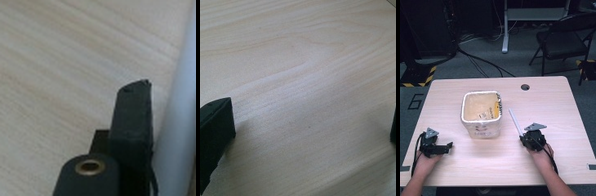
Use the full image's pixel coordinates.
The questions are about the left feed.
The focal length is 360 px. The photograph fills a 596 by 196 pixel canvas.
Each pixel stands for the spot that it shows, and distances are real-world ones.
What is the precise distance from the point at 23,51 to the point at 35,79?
0.014 metres

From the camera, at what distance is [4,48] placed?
0.460 ft

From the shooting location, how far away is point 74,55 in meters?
0.133

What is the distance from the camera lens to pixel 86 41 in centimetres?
13.5

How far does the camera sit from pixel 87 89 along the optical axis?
126mm

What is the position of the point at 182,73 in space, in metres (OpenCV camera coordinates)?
(0.024, -0.007, 0.098)

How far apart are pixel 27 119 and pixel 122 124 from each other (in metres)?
0.056

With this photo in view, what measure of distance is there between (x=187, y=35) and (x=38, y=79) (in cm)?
5.5

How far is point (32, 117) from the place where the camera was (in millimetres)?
125

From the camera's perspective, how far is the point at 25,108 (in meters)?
0.127

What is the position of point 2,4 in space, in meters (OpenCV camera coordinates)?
(-0.038, -0.038, 0.151)

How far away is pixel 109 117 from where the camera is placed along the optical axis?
119 mm

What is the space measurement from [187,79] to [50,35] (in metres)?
0.064

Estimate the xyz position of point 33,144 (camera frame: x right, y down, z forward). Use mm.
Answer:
(-20, 15, 120)

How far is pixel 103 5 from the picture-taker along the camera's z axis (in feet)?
0.466

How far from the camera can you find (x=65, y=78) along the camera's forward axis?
0.129 metres

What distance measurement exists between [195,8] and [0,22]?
2.99 inches
